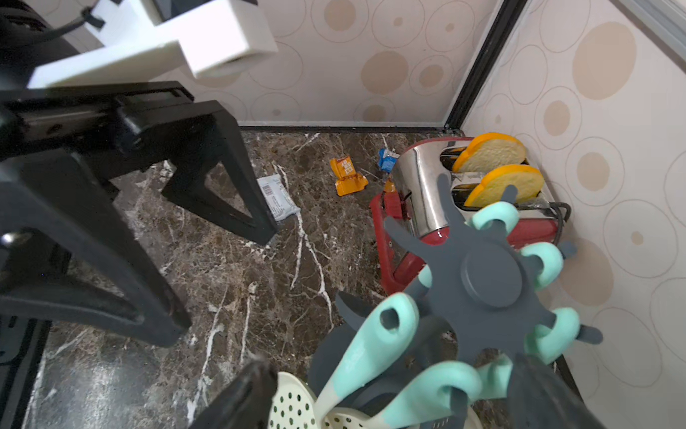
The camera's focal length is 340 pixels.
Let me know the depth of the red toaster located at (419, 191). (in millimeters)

457 millimeters, roughly.

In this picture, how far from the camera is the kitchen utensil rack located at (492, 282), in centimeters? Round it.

About 14 centimeters.

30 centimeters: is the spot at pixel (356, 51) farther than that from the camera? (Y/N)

Y

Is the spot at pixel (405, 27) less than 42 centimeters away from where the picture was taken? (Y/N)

N

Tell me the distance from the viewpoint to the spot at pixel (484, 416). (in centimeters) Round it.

49 centimeters from the camera.

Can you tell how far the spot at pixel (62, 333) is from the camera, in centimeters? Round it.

It's 49 centimeters away.

